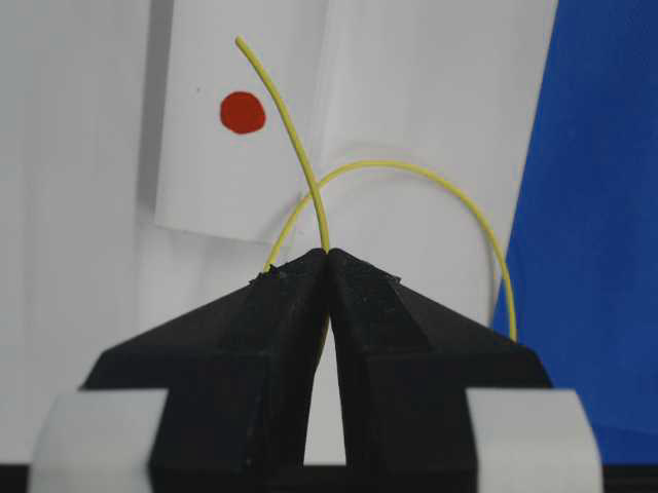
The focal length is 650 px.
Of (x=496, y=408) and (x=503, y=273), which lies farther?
(x=503, y=273)

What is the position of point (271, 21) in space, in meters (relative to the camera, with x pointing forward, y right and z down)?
(0.235, -0.016, -0.080)

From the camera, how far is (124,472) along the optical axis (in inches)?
2.40

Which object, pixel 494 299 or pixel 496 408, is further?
pixel 494 299

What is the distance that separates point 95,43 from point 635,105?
0.220 m

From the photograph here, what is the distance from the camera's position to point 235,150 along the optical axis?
24.7 centimetres

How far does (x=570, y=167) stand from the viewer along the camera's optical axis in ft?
0.895

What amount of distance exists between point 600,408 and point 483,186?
12.0cm

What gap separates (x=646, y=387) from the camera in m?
0.295

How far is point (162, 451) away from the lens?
2.43 inches

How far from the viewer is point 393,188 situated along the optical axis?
273 millimetres

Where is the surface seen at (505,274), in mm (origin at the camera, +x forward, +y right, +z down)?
(276, 79, 14)

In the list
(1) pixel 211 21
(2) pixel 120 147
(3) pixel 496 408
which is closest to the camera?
(3) pixel 496 408

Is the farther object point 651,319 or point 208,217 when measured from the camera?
point 651,319

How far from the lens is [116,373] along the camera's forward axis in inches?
2.81

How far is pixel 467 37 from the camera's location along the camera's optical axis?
26.0 centimetres

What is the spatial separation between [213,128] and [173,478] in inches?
7.72

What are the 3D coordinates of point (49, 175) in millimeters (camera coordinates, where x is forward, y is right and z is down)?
(271, -111, -28)

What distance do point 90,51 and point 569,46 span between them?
19.1 centimetres

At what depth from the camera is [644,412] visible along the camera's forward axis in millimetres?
298

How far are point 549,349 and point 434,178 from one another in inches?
3.81

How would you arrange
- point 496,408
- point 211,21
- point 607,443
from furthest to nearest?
1. point 607,443
2. point 211,21
3. point 496,408
